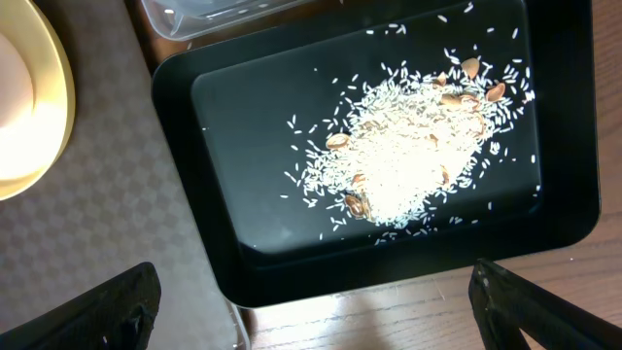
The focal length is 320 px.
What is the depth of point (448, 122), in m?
0.232
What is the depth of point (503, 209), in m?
0.253
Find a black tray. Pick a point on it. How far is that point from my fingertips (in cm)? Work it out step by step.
Where the fingertips would meet: at (307, 289), depth: about 9.5 cm
Black tray: at (231, 87), depth: about 23.8 cm
Forward = object depth - fingertip depth = 23.8 - 9.5 = 14.3 cm
Right of the fingertips: about -5.7 cm
Down from the fingertips: about -10.0 cm
Straight-line distance = sqrt(forward^2 + right^2 + down^2) = sqrt(14.3^2 + (-5.7)^2 + (-10.0)^2) = 18.4 cm
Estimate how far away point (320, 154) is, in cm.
24.7
